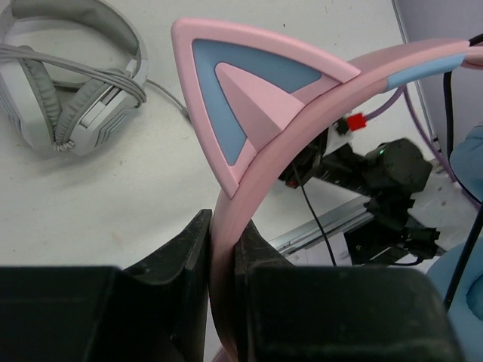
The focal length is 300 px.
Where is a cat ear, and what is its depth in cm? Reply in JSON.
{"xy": [249, 78], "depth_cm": 8.2}
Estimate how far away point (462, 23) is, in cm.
60.4
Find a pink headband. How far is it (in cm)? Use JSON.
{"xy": [262, 90], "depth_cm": 8.3}
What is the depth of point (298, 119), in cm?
8.5
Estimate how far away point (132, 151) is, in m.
0.43
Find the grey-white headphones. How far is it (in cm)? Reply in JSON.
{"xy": [104, 102], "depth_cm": 33.0}
